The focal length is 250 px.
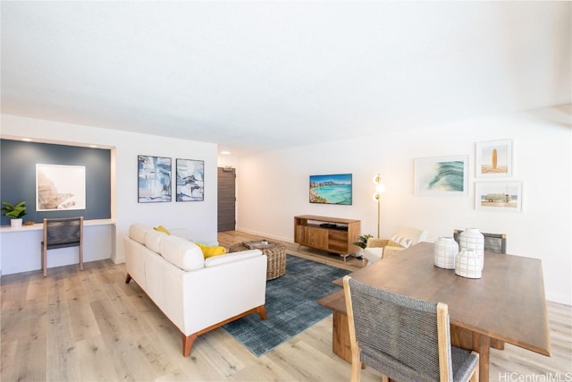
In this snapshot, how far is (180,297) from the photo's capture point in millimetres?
2014

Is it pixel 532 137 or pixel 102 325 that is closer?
pixel 102 325

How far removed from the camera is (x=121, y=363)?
1912 mm

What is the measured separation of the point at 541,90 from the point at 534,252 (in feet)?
6.57

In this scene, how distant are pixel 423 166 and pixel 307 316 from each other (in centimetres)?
301

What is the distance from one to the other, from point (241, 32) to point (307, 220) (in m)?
4.32

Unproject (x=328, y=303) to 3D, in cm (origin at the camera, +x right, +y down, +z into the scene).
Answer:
(29, 78, 171)

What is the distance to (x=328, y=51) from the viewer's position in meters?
1.87

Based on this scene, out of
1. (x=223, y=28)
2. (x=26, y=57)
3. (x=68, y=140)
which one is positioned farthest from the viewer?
(x=68, y=140)

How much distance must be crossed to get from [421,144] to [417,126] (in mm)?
308

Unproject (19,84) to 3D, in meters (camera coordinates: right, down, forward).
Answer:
(-2.64, -1.05, 2.46)

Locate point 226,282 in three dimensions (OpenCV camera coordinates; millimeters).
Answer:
(-533, 817, 2227)

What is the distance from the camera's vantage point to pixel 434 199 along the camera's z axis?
3965 millimetres

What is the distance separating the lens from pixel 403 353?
42.7 inches

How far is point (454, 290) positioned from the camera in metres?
1.50

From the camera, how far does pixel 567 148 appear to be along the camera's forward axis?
2.97 m

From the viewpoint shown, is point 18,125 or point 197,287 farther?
point 18,125

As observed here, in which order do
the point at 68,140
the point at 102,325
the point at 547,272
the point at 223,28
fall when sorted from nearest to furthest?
the point at 223,28
the point at 102,325
the point at 547,272
the point at 68,140

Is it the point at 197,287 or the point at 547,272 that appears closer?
the point at 197,287

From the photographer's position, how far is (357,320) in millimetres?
1210

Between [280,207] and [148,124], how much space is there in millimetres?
3613

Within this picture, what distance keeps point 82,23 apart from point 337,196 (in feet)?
14.8

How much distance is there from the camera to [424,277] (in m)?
1.70
